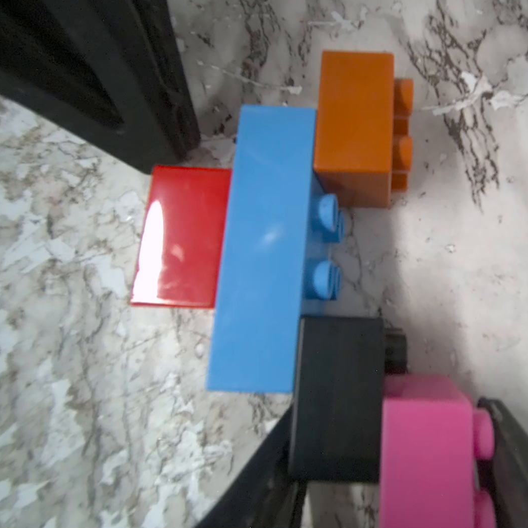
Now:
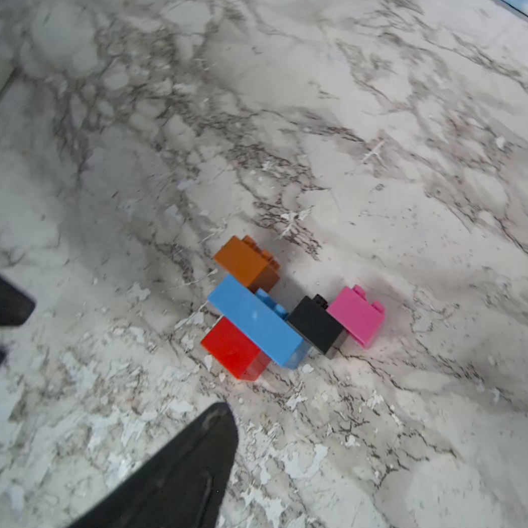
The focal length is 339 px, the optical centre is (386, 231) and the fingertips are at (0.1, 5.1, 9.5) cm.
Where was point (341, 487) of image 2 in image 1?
out of view
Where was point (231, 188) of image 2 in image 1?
out of view
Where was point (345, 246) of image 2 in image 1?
out of view
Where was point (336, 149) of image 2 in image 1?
out of view
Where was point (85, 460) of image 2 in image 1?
out of view
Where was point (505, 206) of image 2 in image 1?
out of view
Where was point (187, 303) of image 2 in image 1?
[223, 111]
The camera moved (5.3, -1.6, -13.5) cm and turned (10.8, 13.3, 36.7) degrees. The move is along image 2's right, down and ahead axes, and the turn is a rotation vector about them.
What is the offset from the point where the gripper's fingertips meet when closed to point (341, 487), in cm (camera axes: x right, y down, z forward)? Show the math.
Same point in image 1: out of view, so can't triangulate
Depth by eye ≈ 20.0 cm
Right of the camera ≈ -2.7 cm
Down from the camera ≈ 14.2 cm
Offset = (right, down, depth) − fingertips = (-2.7, 14.2, 20.0) − (0.1, 5.1, 9.5) = (-2.8, 9.1, 10.5) cm
If I closed now, would that point be between the fingertips? no
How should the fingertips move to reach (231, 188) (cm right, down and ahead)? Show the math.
Same point in image 1: out of view, so can't triangulate
Depth by eye ≈ 27.3 cm
Right of the camera ≈ -12.5 cm
Down from the camera ≈ -3.2 cm
Offset = (right, down, depth) − fingertips = (-12.5, -3.2, 27.3) − (0.1, 5.1, 9.5) = (-12.6, -8.3, 17.8) cm
If I closed now, would that point be between the fingertips? no
